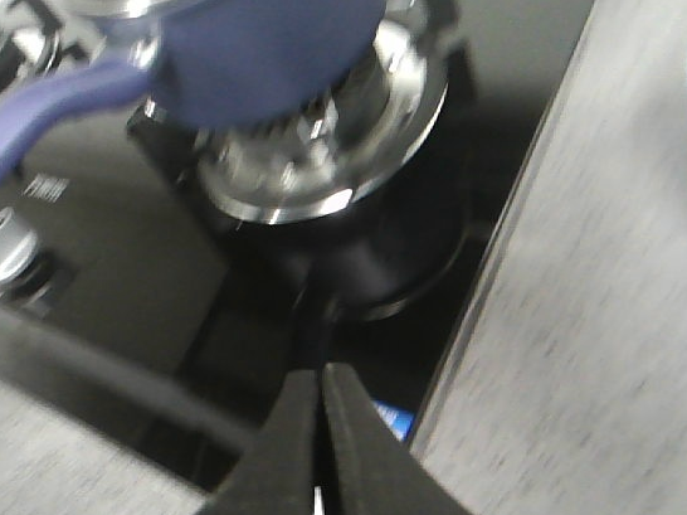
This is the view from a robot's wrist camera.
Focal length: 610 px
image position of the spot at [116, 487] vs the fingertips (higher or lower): Lower.
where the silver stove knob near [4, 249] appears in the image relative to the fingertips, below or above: Above.
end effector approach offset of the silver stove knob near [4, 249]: 31 cm.
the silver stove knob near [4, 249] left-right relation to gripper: Left.
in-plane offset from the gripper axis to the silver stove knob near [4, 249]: Left 22 cm; down 8 cm.
